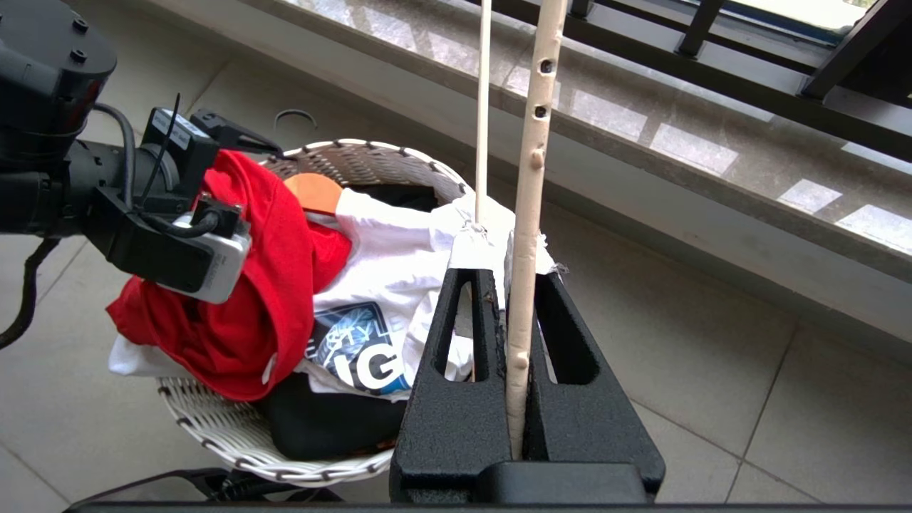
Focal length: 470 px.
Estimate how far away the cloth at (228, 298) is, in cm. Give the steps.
True span ≈ 17.7 cm
Edges: (182, 365), (297, 203)
Span in pixels = sqrt((297 - 182)^2 + (365 - 203)^2) = 199 px
Distance from the camera = focal length * true span / span in pixels = 470 * 17.7 / 199 = 41.8 cm
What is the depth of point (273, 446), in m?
0.471
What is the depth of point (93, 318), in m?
0.863
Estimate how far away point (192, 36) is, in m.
1.030
